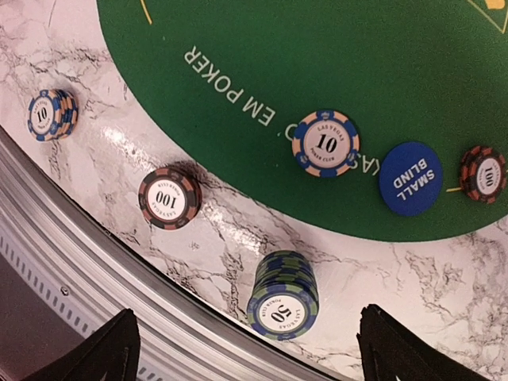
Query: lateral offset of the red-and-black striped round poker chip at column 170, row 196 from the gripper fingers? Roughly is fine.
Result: Approximately 5 cm left.
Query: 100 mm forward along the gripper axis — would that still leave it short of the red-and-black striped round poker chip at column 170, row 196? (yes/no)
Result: no
